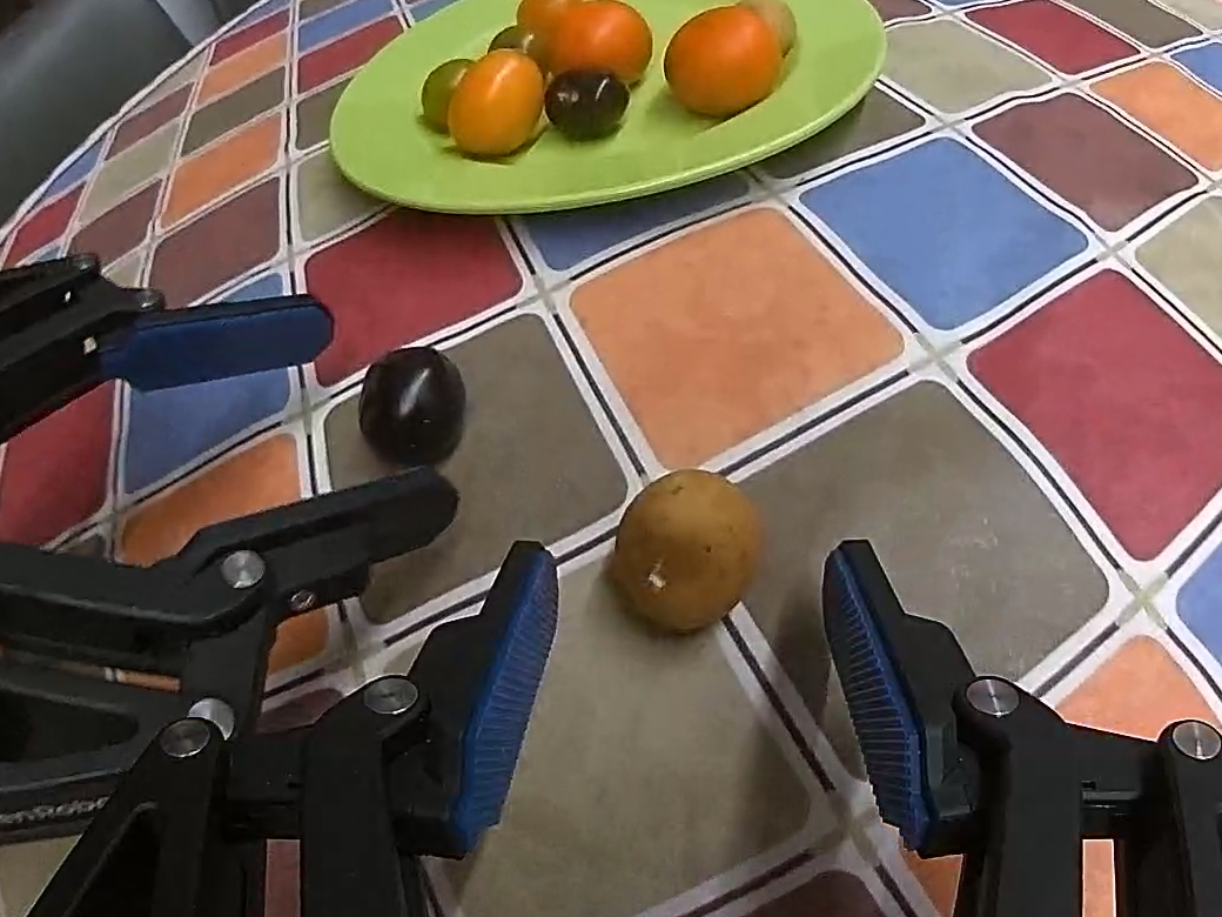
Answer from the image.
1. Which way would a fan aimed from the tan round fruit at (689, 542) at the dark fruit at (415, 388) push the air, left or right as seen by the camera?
left
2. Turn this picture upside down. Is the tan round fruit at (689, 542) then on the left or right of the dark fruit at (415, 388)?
left
